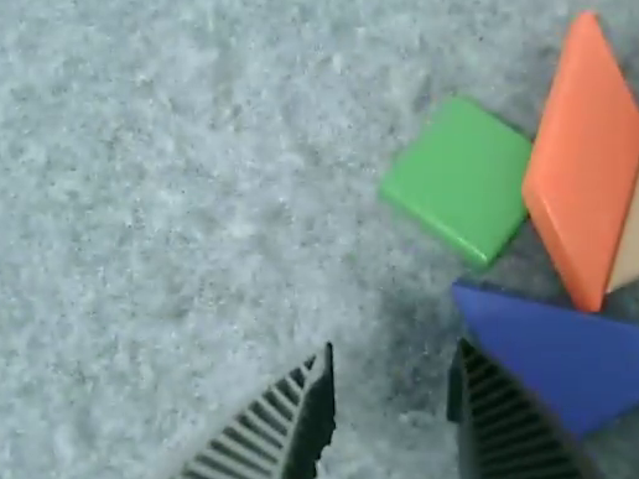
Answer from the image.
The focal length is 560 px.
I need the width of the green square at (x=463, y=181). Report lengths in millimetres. 32
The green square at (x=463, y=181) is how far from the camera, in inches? 5.2
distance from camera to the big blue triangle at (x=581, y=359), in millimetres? 122
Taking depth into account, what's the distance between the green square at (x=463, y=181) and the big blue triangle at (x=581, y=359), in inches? 1.9
